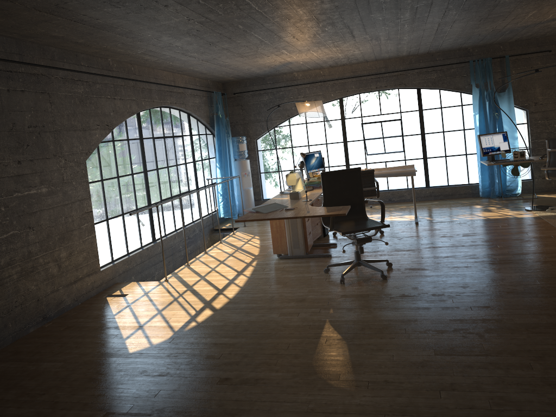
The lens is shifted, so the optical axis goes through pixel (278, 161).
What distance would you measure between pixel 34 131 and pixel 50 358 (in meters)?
1.97

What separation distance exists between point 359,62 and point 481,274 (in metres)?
4.86

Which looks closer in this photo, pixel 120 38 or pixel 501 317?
pixel 501 317

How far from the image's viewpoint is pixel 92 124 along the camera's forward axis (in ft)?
16.9

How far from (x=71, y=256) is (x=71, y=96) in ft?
5.24

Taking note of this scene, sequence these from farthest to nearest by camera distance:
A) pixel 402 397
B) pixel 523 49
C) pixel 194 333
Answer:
pixel 523 49 → pixel 194 333 → pixel 402 397

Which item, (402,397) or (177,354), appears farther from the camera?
(177,354)

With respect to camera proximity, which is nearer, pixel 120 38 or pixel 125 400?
pixel 125 400

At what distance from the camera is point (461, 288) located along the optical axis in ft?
13.1

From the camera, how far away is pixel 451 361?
2819 millimetres

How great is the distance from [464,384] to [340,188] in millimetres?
2478

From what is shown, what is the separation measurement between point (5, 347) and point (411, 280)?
342cm

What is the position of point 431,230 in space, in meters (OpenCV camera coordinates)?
(1.96, 0.88, 6.13)

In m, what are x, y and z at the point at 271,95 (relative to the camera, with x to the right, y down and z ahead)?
(-0.13, -1.23, 8.90)

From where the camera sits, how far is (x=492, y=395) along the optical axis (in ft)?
8.01

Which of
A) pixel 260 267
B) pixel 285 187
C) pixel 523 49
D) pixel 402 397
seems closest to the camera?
pixel 402 397

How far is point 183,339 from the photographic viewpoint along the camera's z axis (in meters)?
3.57

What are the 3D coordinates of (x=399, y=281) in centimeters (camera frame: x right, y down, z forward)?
(110, 108, 432)

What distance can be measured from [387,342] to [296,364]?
0.63 meters

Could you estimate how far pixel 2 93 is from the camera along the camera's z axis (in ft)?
13.2

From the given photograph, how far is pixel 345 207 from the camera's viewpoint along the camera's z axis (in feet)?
13.8

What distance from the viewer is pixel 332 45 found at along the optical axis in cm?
632

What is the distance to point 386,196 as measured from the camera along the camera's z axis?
28.0 ft
